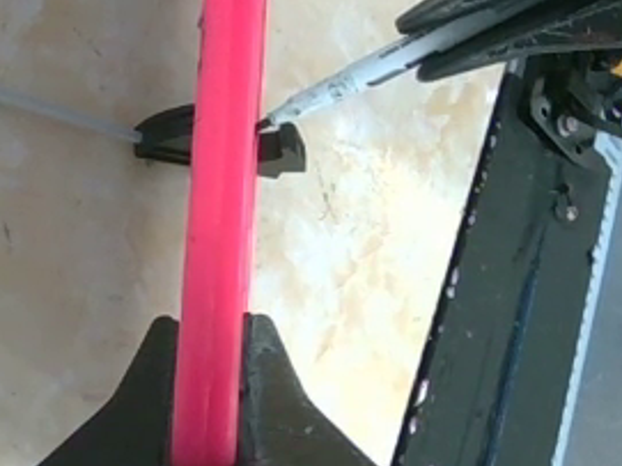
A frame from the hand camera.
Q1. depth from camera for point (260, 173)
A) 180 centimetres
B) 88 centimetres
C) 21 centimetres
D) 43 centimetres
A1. D

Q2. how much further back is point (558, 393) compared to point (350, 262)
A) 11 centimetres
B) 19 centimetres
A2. A

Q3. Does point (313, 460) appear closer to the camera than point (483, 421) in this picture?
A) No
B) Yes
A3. B

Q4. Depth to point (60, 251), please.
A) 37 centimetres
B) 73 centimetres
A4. A

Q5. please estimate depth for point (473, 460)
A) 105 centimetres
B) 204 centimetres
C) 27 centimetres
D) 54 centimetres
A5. D

